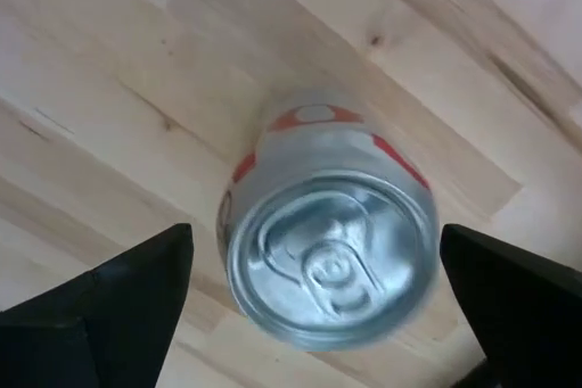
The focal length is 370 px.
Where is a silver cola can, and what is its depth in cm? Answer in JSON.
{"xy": [328, 219], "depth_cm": 9.2}
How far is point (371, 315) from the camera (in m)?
0.10
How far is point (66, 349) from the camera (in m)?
0.05
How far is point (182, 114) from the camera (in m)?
0.20
